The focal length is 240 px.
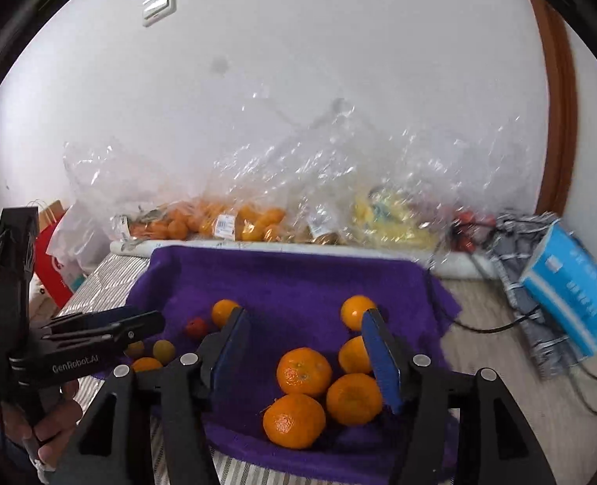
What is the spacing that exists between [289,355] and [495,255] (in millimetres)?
268

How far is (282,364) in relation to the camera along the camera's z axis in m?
0.169

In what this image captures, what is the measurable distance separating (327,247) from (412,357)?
0.717 feet

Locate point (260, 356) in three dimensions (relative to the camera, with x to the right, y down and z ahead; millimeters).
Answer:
(-36, 106, 205)

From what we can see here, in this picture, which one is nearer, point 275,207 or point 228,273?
point 228,273

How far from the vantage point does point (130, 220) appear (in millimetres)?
382

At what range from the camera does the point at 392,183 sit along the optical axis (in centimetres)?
29.9

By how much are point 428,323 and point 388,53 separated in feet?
1.258

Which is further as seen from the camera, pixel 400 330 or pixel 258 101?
pixel 258 101

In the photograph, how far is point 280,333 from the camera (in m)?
0.226

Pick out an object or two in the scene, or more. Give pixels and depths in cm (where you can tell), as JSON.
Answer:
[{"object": "plain white wall", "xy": [339, 64], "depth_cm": 30.0}, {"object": "light switch", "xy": [158, 6]}]

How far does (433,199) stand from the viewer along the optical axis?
252 millimetres

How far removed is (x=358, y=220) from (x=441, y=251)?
0.362 ft

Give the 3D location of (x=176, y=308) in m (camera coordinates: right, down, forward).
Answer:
(-0.154, 0.081, 0.267)

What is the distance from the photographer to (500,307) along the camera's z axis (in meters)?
0.203

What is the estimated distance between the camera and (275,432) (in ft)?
0.389

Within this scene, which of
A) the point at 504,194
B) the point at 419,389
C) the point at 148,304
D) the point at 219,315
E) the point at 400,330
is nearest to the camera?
the point at 419,389

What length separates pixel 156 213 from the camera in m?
0.425
